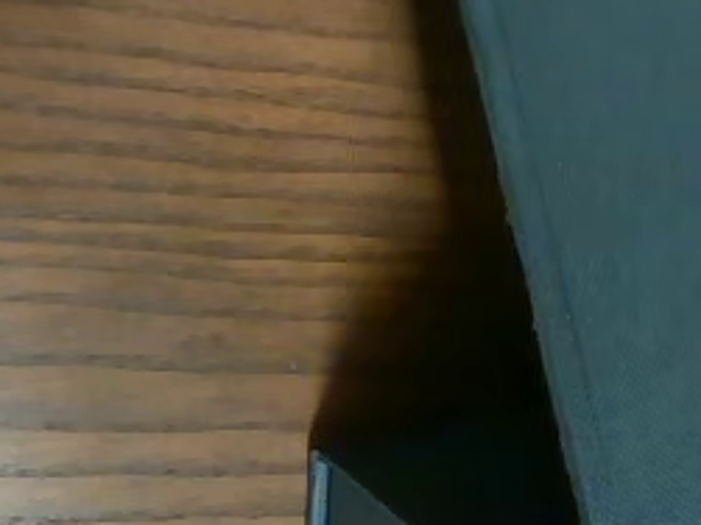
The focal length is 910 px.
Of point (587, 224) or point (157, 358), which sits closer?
point (587, 224)

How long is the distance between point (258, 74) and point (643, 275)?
0.233ft

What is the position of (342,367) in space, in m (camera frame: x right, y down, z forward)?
(-0.002, 0.022, 0.190)

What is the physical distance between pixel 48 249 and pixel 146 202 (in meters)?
0.019

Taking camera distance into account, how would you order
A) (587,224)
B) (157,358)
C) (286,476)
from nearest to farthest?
(587,224)
(157,358)
(286,476)

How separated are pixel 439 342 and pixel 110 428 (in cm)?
7.6

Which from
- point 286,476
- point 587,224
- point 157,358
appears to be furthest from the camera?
point 286,476

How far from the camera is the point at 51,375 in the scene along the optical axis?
0.155 m

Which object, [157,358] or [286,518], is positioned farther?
[286,518]

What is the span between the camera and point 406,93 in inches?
7.09

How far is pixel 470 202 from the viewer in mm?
197

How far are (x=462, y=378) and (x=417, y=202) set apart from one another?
45 mm

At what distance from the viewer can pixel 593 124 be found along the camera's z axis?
5.68 inches

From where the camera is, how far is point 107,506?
0.554ft

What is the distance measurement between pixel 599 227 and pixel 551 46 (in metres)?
0.029

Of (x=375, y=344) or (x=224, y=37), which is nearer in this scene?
(x=224, y=37)

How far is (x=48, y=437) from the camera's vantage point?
0.158m

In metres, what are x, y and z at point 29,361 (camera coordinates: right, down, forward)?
(-0.056, 0.017, 0.152)

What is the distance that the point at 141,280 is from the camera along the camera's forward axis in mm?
160

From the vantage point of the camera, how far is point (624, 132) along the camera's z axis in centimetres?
14.6

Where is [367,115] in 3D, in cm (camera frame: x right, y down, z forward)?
(0.2, -2.8, 17.7)

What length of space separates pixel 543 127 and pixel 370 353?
0.069 metres

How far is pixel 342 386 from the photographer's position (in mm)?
192
